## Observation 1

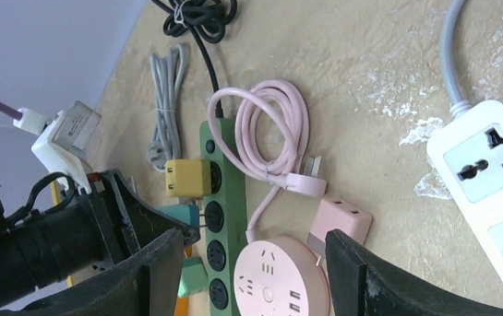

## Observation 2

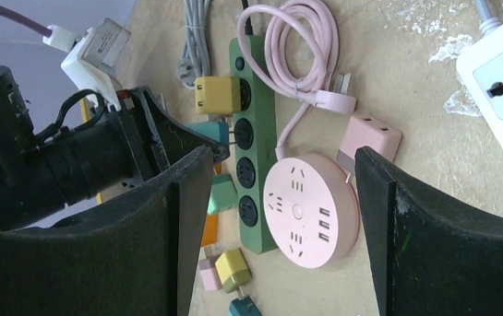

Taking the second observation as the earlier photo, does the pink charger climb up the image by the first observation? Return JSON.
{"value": "no"}
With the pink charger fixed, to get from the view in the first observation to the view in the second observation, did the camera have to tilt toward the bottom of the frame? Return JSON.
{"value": "yes"}
